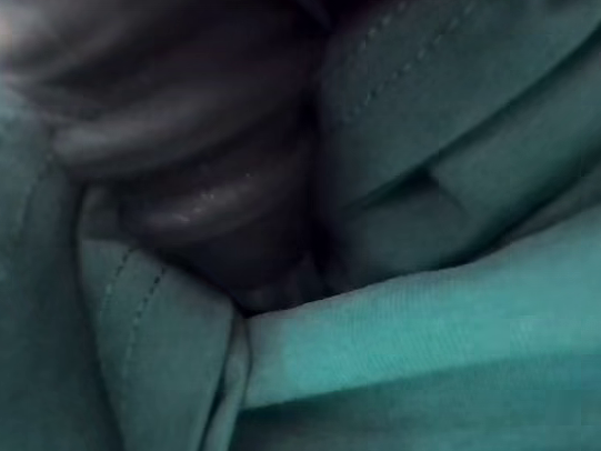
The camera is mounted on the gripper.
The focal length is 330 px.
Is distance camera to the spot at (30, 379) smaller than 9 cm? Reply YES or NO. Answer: YES
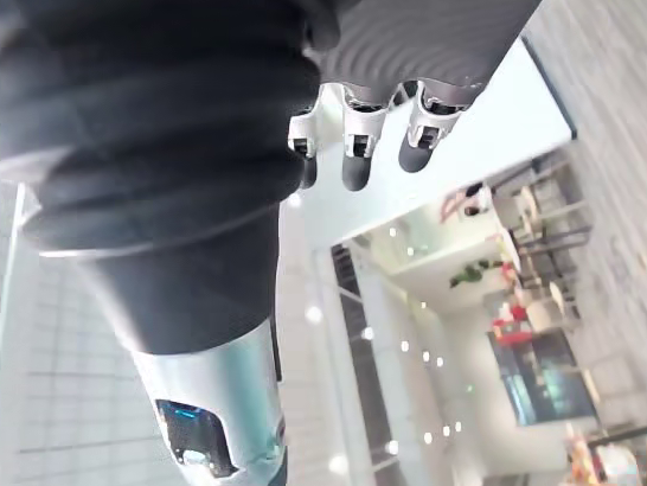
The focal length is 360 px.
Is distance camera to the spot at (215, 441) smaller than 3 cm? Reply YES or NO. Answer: NO
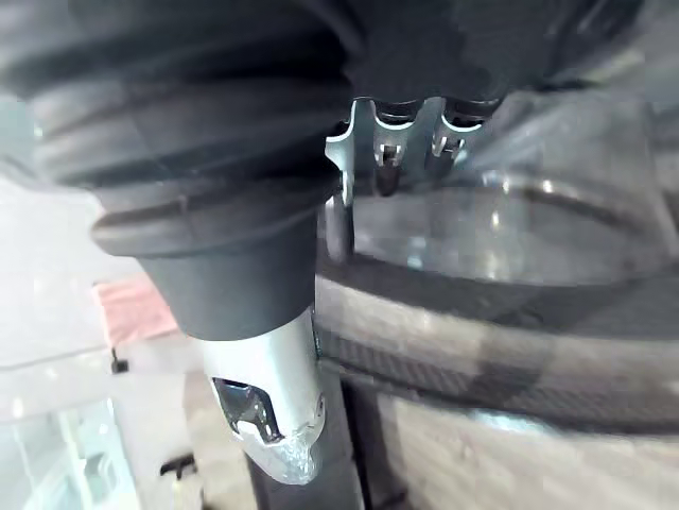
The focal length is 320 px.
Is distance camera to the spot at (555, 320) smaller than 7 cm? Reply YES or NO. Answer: NO
